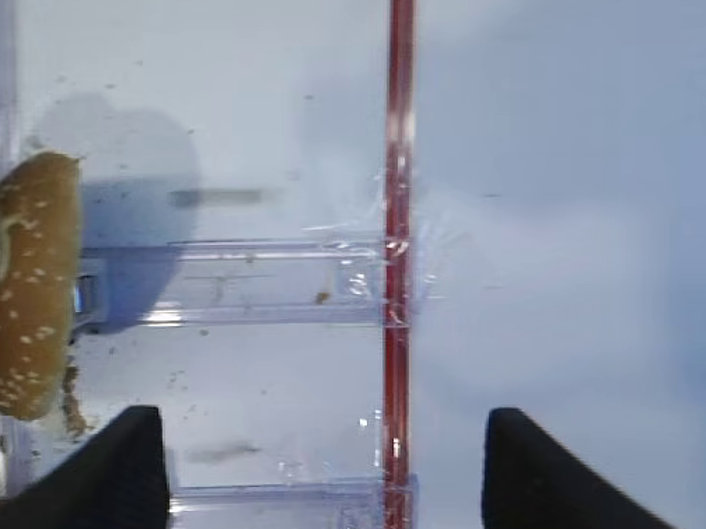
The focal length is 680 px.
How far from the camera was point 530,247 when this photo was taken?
29.3 cm

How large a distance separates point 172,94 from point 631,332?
0.217 m

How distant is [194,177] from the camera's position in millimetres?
286

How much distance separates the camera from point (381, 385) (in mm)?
295

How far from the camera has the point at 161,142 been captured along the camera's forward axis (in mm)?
284

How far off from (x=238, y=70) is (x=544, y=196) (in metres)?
0.138

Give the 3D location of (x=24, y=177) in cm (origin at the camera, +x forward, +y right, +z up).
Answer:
(21.9, -10.6, 2.8)

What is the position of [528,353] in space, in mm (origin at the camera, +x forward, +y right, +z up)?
(296, 75, -38)

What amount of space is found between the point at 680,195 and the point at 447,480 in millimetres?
156

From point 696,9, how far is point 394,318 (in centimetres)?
17.6

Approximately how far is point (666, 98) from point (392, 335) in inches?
5.86

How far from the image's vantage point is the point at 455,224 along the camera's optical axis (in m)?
0.291

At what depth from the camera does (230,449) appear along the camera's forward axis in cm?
29.5

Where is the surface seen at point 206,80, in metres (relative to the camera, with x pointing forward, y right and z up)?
(0.282, -0.061, 0.076)

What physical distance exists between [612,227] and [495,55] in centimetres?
8.7

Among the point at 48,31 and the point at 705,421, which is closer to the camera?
the point at 48,31

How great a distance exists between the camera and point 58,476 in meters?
0.091

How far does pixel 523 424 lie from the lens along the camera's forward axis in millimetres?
110

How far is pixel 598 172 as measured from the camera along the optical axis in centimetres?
29.1
